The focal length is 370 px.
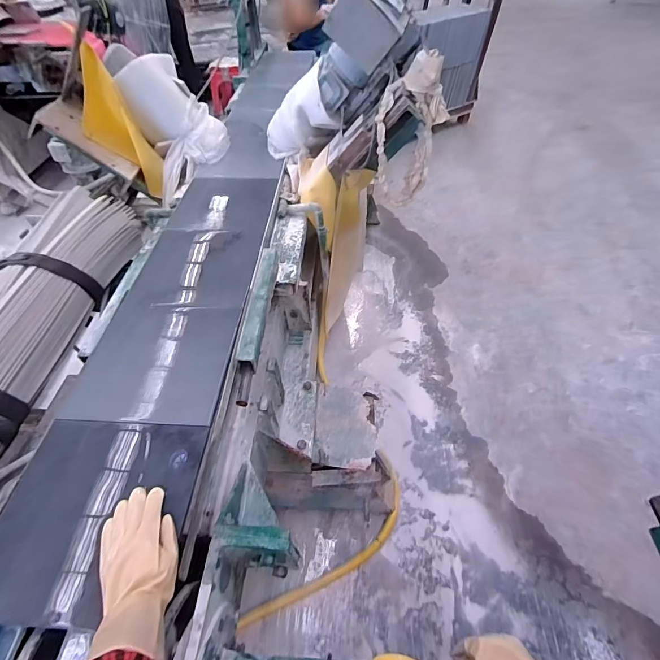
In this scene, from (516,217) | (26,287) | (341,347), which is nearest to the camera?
(26,287)

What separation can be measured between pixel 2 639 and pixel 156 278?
2.262 feet

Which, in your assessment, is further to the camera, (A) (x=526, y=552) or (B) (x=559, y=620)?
(A) (x=526, y=552)

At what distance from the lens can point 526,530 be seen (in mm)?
1243

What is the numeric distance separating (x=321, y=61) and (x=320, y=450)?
3.830 ft

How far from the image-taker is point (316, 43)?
2303mm

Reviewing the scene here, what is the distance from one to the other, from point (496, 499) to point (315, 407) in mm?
752

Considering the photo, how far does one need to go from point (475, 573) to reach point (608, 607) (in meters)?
0.38

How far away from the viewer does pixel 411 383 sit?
5.167 ft

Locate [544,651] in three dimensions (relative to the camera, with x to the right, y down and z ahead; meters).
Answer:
(0.595, 0.891, 1.031)

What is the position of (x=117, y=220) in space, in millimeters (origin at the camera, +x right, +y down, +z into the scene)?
(-626, -322, 1096)

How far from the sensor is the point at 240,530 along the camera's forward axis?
614 mm

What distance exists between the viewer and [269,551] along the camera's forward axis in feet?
2.00

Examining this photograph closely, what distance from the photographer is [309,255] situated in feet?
4.79

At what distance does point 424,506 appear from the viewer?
4.184ft

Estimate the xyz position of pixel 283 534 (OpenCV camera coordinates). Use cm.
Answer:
(-7.6, 33.7, 61.1)

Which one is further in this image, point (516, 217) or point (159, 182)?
point (516, 217)

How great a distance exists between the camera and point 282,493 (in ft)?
3.53

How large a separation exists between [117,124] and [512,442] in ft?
5.81

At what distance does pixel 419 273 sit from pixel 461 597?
1.42 meters

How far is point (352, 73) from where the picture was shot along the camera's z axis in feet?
3.76

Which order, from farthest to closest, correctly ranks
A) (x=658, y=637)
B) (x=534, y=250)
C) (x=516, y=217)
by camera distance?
(x=516, y=217) → (x=534, y=250) → (x=658, y=637)
